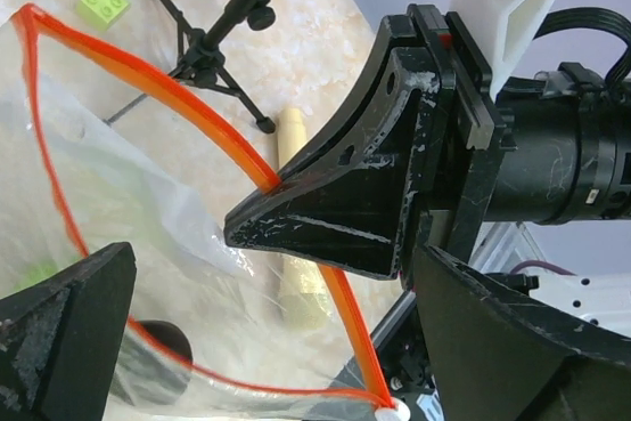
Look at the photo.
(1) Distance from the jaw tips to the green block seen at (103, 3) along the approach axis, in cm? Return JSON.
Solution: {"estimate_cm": 34}
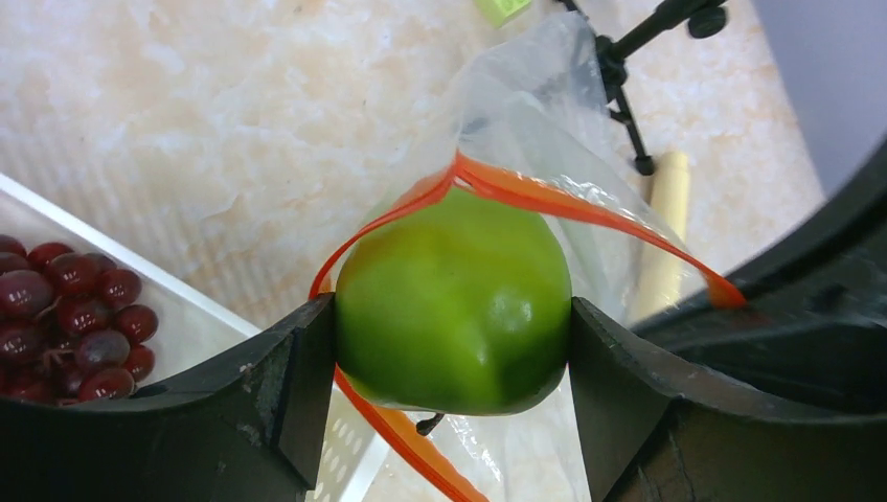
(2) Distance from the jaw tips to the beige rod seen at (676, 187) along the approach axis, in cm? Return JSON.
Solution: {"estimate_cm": 23}
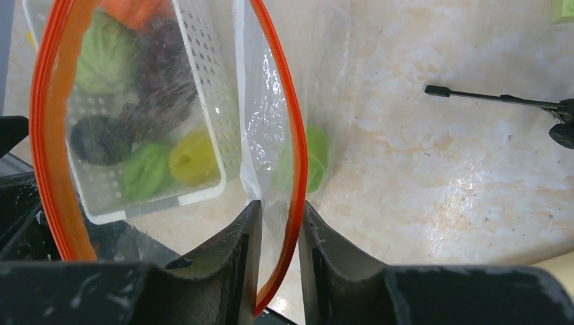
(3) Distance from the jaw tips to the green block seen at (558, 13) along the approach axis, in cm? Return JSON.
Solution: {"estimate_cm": 18}
